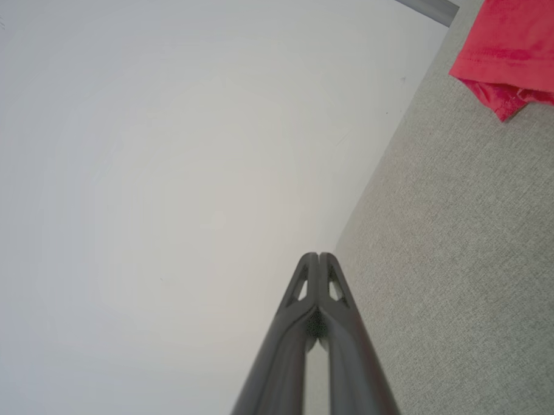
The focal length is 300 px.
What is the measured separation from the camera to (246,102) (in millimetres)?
600

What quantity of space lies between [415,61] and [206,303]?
2.412 feet

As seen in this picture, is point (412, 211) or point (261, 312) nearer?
point (412, 211)

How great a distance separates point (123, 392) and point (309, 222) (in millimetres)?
656

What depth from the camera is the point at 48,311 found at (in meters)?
0.741

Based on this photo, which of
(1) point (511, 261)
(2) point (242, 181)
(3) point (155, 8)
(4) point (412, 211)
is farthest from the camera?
(2) point (242, 181)

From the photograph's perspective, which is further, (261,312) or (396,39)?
(261,312)

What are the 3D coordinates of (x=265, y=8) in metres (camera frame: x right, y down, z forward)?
(-0.017, -0.326, 0.518)

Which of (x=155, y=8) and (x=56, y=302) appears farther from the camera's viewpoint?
(x=56, y=302)

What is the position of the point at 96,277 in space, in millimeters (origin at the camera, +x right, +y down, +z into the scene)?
(-412, 162, 727)

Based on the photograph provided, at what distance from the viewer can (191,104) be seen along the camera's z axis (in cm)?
61.7

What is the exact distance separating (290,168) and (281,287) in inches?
12.63

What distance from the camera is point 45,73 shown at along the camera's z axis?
55.2 cm

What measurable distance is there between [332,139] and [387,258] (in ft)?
1.300

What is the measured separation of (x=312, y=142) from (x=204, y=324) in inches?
22.65

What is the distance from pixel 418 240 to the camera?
0.778 feet

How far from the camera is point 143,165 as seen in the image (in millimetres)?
675

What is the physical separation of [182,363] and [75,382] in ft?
0.826

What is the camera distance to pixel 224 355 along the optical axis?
85.3 centimetres

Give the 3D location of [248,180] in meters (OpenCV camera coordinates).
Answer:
(-0.060, -0.059, 0.674)

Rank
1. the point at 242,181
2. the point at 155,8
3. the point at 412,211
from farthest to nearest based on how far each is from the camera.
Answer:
the point at 242,181 > the point at 155,8 > the point at 412,211

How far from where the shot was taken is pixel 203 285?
789 mm

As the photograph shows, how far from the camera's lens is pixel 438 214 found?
221 mm
